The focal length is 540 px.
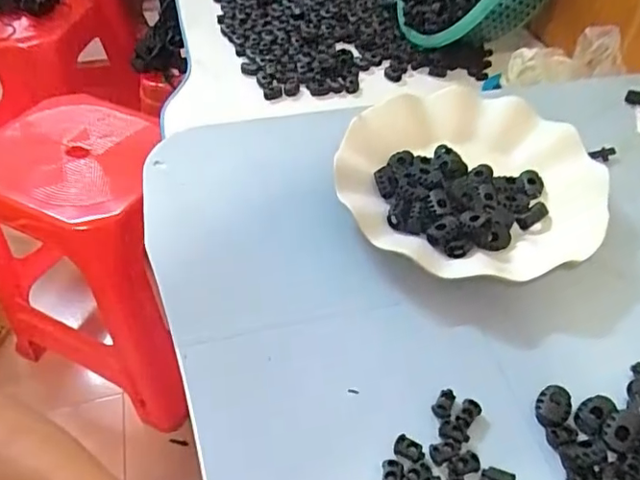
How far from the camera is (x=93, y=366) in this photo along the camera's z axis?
98.2cm

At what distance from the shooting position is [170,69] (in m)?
1.013

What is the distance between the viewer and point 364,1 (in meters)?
0.715

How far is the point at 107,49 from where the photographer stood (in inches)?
63.46

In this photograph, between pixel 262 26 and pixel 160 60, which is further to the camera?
pixel 160 60

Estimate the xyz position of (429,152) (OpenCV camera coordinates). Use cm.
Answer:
(8.3, -6.7, 41.3)

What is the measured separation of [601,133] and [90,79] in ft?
5.232

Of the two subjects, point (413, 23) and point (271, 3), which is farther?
point (271, 3)

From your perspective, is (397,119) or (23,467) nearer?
(23,467)

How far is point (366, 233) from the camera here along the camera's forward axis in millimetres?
346

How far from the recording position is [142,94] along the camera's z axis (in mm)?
1088

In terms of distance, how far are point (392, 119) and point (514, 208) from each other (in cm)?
11.5

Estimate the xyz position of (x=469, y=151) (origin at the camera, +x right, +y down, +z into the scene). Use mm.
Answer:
(114, -68, 416)

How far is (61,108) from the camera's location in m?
0.899

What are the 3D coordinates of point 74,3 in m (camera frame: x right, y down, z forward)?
(-0.691, -0.666, 1.531)

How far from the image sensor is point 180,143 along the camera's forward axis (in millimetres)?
434

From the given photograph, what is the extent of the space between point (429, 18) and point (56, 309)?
94.6 centimetres

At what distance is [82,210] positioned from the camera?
778mm

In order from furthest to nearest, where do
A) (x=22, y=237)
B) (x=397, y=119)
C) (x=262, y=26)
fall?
(x=22, y=237) → (x=262, y=26) → (x=397, y=119)

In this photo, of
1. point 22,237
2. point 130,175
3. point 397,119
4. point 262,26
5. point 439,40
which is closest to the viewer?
point 397,119

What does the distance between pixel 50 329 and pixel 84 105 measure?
41.6 cm

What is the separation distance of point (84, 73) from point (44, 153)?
2.994 feet

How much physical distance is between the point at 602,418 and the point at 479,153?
8.28 inches
